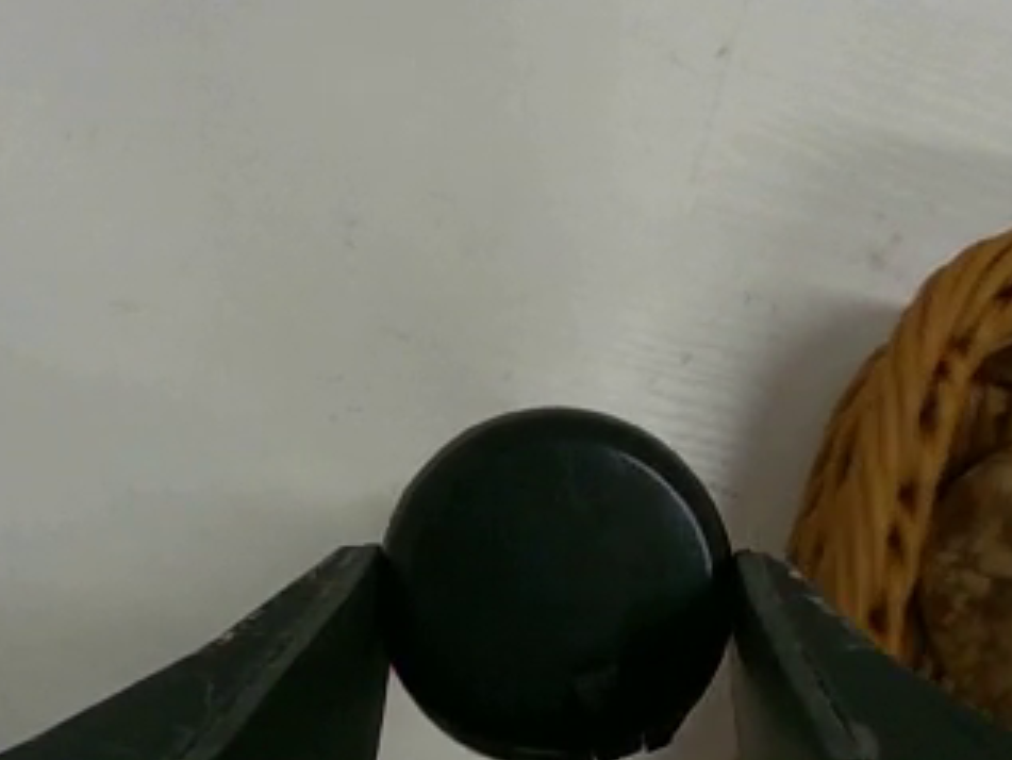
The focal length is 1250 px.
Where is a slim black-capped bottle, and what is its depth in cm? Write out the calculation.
Pixel: (557, 592)
Edge pixels: (395, 509), (715, 669)
Size in pixels = sqrt((715 - 395)^2 + (669 - 509)^2) = 358 px
Physical size ≈ 4.0 cm
Distance from the camera = focal length * physical size / size in pixels = 1250 * 4.0 / 358 = 14.0 cm
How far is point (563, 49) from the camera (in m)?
0.28
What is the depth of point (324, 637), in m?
0.12
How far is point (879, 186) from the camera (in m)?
0.29
